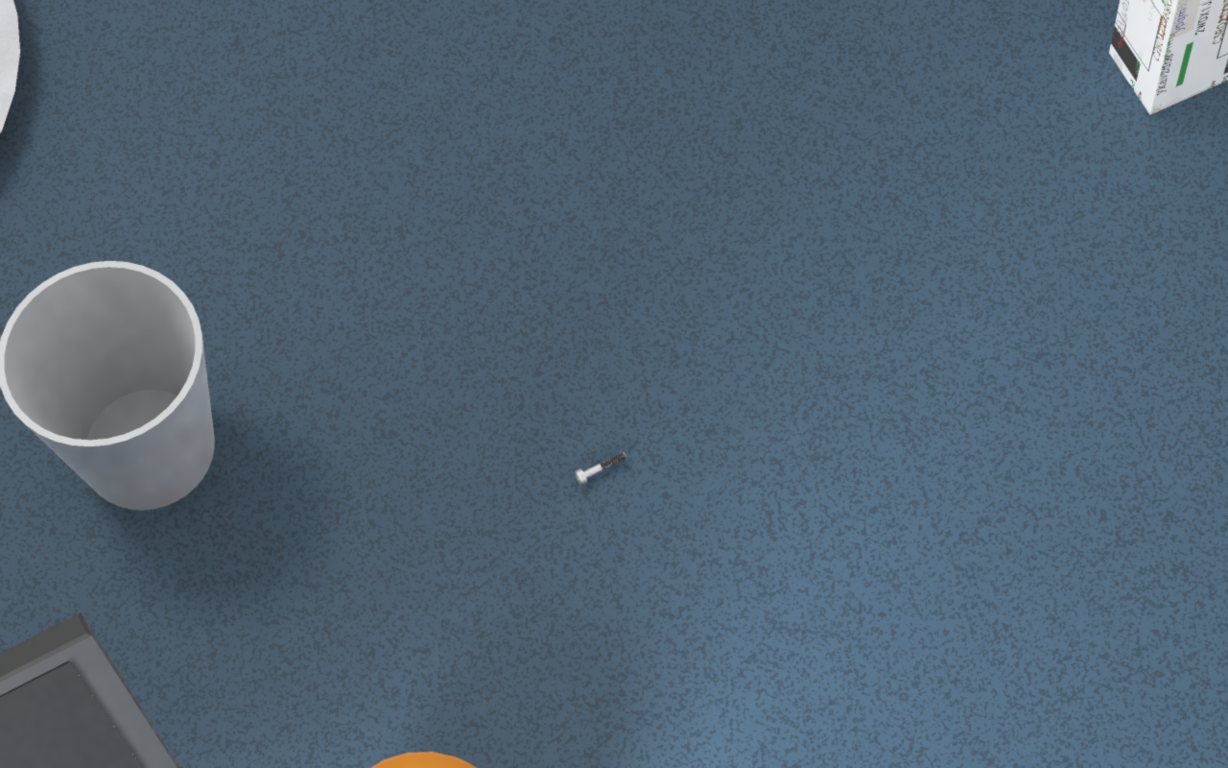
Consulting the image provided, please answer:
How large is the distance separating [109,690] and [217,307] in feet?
1.657

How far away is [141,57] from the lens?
1348 mm

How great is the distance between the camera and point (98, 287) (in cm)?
119.4

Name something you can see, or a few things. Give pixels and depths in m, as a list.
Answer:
- bolt [598, 468]: 1.232 m

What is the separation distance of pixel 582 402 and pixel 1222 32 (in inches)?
13.53

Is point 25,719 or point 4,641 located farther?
point 4,641

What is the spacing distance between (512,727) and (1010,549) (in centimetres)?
23.5

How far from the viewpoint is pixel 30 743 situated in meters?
0.799

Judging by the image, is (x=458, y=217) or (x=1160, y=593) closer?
(x=1160, y=593)

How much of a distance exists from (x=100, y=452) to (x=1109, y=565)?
17.50 inches

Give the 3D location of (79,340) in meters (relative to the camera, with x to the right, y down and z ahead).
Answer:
(-0.240, -0.020, 1.217)

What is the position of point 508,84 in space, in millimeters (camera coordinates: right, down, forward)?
(-51, -147, 1330)

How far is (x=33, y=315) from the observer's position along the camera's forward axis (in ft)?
3.881

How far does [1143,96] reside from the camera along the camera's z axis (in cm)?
130.2

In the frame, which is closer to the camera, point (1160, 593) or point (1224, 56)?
point (1160, 593)

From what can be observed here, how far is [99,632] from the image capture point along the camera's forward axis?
1.216 metres

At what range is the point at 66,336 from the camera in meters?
1.209

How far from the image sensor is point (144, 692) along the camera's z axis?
1.203m
